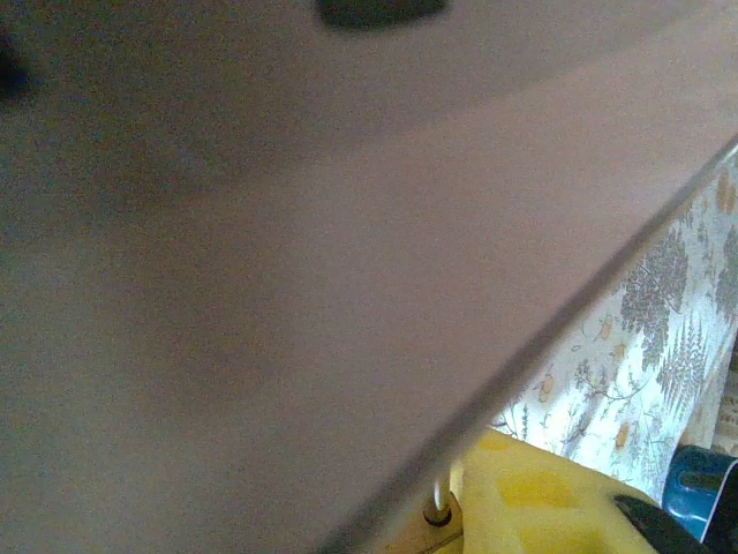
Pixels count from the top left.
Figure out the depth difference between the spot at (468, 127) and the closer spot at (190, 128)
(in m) 0.062 meters
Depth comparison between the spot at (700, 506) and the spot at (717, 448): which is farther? the spot at (717, 448)
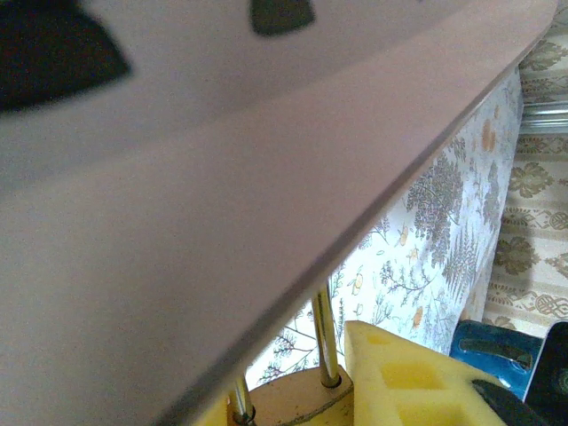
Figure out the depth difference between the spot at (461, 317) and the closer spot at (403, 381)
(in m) 0.373 meters
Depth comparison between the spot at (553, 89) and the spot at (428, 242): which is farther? the spot at (553, 89)
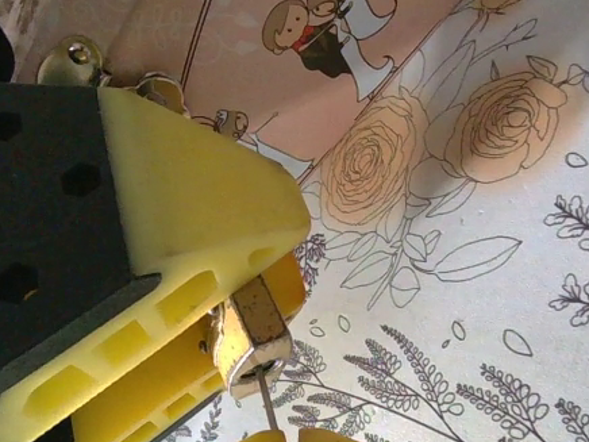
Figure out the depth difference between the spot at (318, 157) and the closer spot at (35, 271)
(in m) 0.108 meters
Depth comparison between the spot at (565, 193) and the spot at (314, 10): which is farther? the spot at (314, 10)
